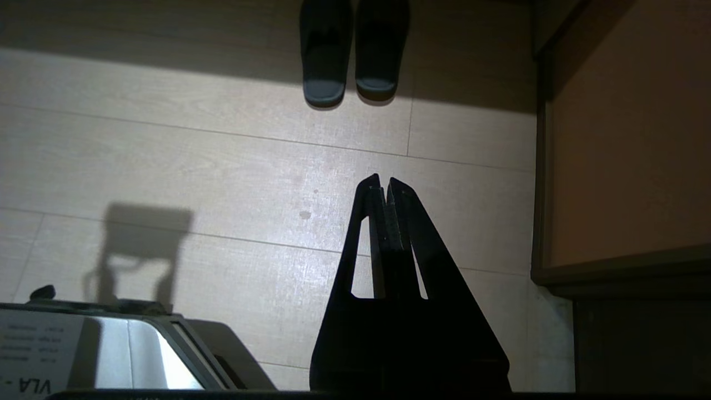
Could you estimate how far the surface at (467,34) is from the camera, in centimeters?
75.1cm
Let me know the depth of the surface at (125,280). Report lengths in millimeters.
614mm
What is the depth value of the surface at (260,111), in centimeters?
69.7cm
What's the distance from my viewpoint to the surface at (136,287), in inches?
24.1in
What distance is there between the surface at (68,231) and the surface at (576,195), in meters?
0.861m
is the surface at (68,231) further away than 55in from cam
No
